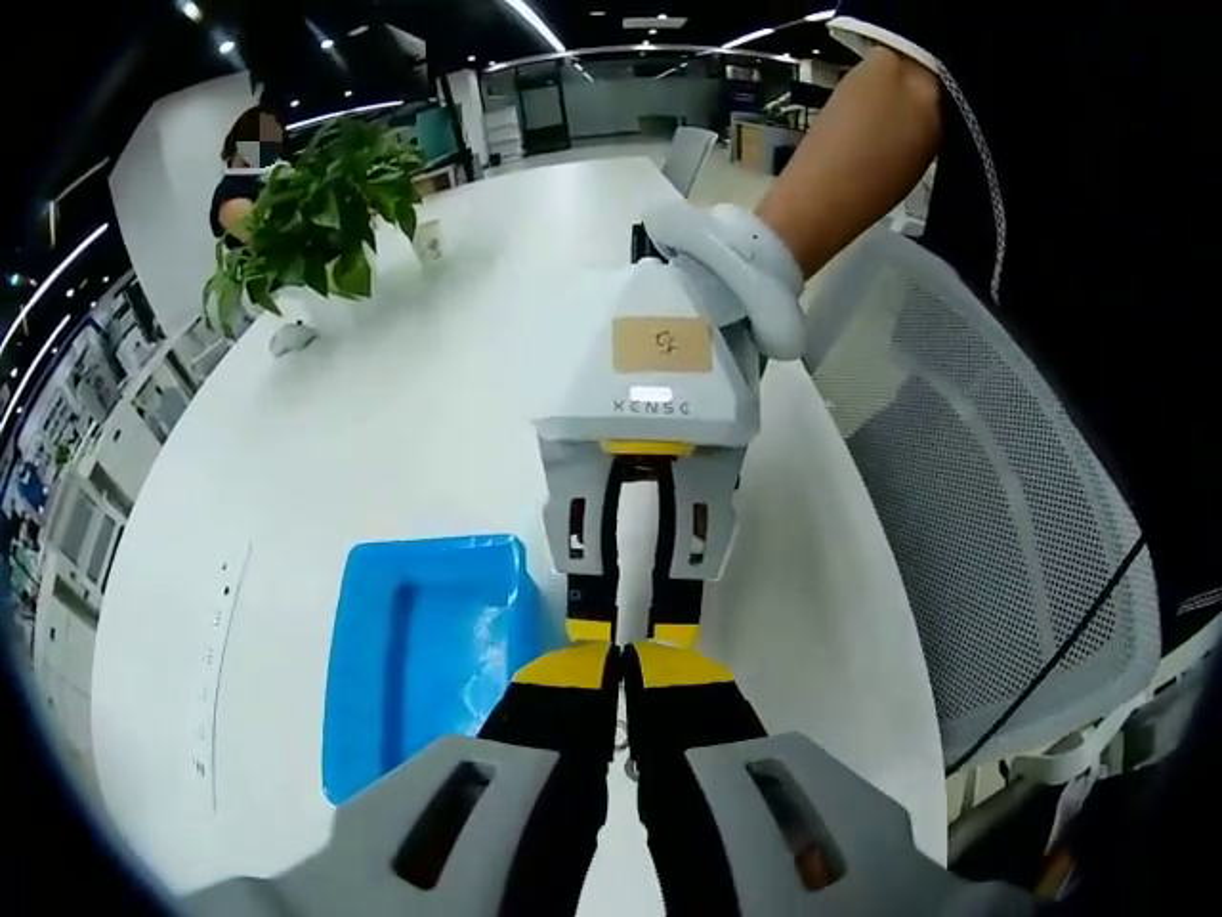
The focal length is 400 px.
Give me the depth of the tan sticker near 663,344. 9.8 cm or so.
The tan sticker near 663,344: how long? About 2.5 cm, I think.
